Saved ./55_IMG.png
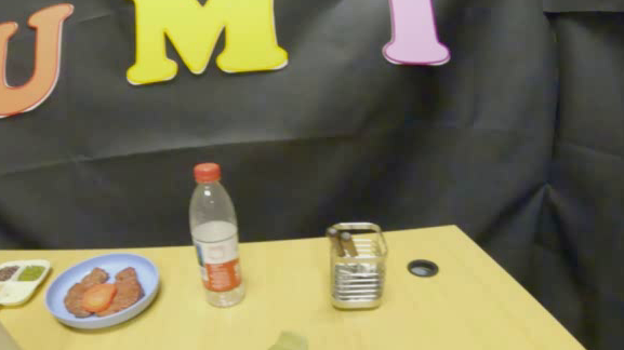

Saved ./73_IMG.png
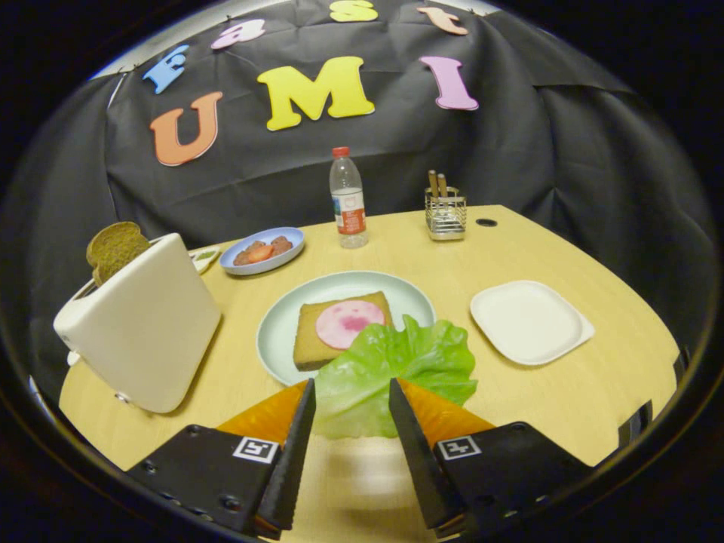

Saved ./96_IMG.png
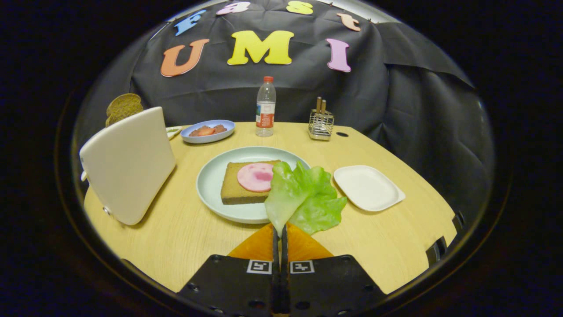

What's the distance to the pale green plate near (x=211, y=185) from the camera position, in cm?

21.6 cm.

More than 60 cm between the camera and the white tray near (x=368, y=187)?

No.

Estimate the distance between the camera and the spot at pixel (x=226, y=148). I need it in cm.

36.9 cm.

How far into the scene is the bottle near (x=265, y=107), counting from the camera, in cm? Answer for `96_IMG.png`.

40.5 cm.

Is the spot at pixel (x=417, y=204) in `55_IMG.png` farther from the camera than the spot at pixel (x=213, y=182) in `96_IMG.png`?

Yes.

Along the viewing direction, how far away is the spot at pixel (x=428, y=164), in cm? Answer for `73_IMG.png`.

72.1 cm.

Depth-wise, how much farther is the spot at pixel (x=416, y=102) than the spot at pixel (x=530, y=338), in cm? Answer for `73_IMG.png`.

38.5 cm.

